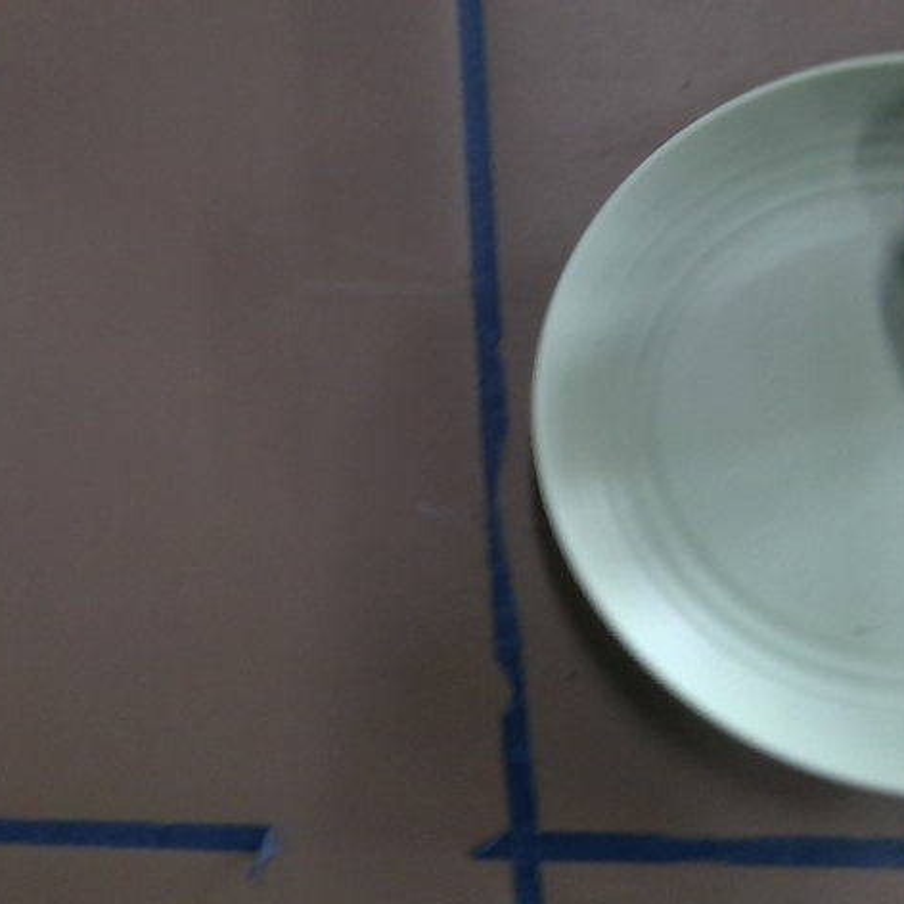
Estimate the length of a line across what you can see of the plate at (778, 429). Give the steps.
Real size ≈ 21.0 cm
Edge pixels: (775, 83), (775, 755)
Size in the image = 755 - 83 = 672 px
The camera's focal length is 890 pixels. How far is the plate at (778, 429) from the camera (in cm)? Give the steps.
Distance = focal length · real size / size in the image = 890 · 21.0 / 672 = 27.8 cm
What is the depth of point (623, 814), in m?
0.299
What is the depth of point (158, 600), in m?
0.343
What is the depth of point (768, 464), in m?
0.294
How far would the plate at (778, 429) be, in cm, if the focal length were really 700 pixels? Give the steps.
Distance = focal length · real size / size in the image = 700 · 21.0 / 672 = 21.9 cm
